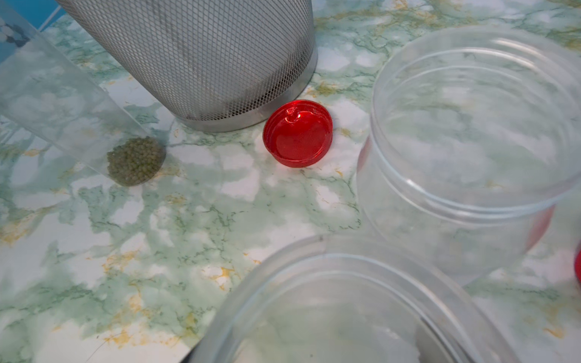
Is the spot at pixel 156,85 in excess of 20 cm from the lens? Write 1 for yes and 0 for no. 1
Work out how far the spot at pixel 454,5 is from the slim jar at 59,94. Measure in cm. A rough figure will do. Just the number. 40
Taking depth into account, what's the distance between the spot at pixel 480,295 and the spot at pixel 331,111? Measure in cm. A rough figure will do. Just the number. 19
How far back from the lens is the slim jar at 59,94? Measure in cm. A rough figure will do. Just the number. 20
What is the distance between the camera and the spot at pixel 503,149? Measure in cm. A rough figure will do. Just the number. 19
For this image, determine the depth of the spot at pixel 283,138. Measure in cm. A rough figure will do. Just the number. 25
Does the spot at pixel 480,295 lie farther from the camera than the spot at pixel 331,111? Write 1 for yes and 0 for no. 0
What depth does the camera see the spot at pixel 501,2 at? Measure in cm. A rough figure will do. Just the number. 27
